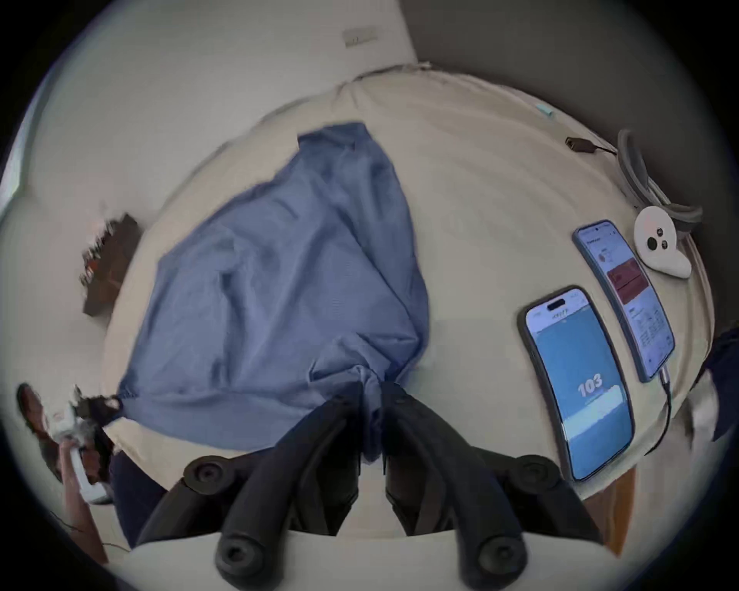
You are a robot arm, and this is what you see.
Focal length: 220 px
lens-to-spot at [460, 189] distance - 212 millimeters
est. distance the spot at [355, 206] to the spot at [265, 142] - 616 millimeters
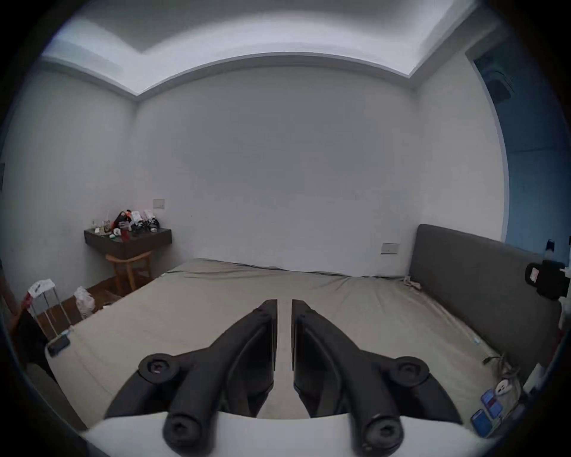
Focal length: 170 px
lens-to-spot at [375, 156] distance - 1168 millimeters
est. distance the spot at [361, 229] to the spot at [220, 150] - 1327 millimeters
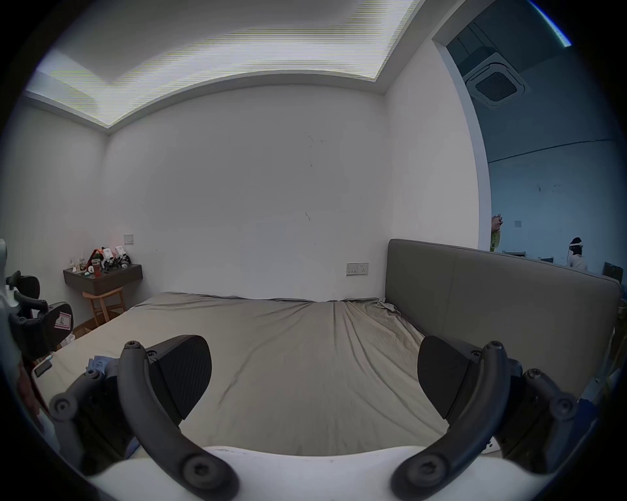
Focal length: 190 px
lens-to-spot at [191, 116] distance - 1164 millimeters
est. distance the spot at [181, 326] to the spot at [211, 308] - 297 millimeters
